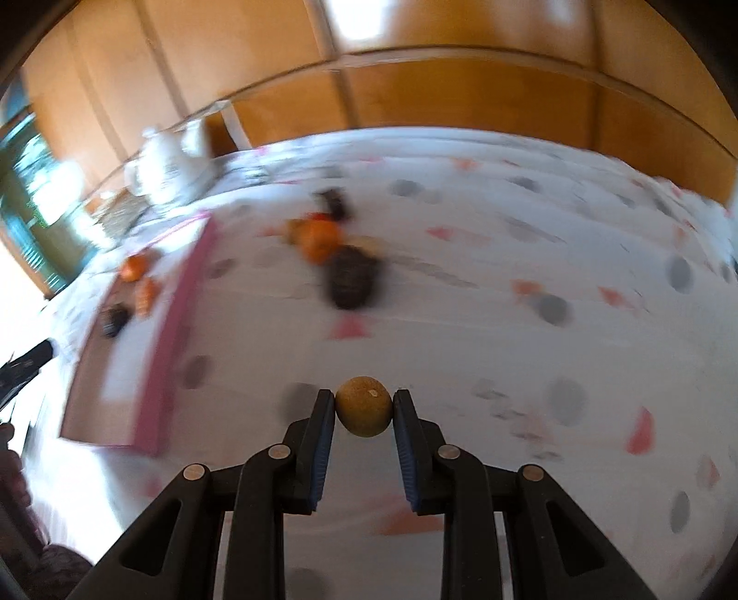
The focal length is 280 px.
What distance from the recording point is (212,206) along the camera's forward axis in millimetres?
362

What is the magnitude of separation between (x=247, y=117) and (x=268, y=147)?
0.09 metres

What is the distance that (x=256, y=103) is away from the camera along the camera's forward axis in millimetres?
375

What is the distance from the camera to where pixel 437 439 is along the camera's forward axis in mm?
82

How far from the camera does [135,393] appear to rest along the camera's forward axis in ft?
0.63

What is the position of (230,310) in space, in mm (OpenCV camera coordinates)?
(-115, -10, 229)

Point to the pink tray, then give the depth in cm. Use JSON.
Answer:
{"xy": [166, 337], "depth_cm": 19.9}

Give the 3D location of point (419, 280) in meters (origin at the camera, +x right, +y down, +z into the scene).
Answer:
(0.043, -0.031, 0.211)

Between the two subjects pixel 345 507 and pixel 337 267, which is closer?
pixel 345 507

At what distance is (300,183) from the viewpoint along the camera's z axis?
321 mm

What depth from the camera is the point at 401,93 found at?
0.32 m

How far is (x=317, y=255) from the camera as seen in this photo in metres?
0.22

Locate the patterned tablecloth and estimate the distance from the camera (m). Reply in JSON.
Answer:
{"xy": [485, 323], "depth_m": 0.177}

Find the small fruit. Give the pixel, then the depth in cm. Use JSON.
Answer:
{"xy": [363, 405], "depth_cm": 10.7}

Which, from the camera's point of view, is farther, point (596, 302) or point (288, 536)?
point (596, 302)

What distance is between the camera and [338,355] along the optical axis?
185 millimetres

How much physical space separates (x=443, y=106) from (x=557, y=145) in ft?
0.59

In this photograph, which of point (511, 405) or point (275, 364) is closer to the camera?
point (511, 405)

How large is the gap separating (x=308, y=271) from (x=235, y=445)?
0.15 metres

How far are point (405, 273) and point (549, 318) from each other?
0.12 metres
